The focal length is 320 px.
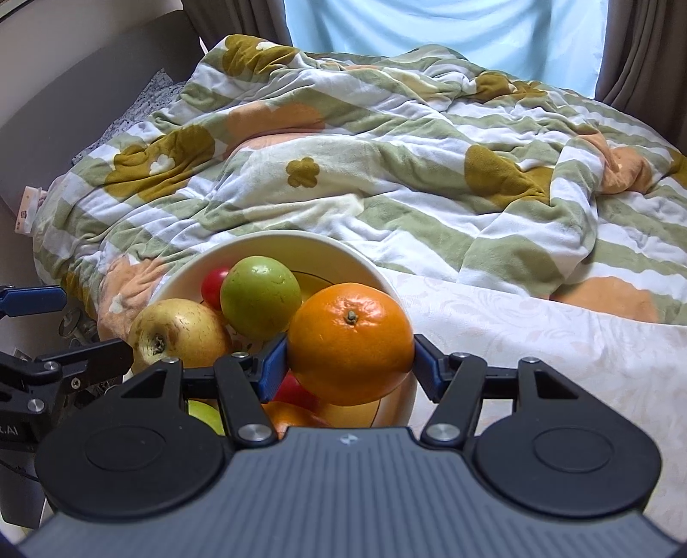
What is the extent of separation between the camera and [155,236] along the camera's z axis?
1.918 ft

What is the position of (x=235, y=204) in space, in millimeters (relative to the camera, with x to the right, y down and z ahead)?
(-209, -112, 570)

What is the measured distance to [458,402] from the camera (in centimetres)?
6.5

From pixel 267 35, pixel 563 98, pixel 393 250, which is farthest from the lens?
pixel 267 35

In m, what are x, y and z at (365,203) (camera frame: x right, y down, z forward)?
(0.032, -0.105, 0.548)

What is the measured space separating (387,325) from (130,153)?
33.72 inches

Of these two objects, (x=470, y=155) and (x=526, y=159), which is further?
(x=526, y=159)

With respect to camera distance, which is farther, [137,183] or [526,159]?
[137,183]

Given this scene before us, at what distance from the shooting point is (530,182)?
0.47m

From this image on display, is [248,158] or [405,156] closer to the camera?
[405,156]

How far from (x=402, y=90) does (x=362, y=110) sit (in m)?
0.11

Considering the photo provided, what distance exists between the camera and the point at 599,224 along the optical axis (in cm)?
45.9

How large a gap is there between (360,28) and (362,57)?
25.8 cm

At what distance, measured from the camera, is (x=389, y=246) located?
1.508 feet

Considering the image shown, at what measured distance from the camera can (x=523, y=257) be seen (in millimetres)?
362

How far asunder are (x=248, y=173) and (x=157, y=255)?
9.72 inches

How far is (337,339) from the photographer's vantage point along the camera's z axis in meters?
0.12

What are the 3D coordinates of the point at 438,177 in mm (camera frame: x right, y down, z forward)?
(159, -149, 529)

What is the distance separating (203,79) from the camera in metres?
0.75

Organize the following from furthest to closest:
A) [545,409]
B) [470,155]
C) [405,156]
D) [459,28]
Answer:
[459,28], [405,156], [470,155], [545,409]

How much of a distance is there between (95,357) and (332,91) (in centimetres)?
69.2

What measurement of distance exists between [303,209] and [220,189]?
0.641 feet

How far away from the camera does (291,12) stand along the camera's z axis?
105.3cm
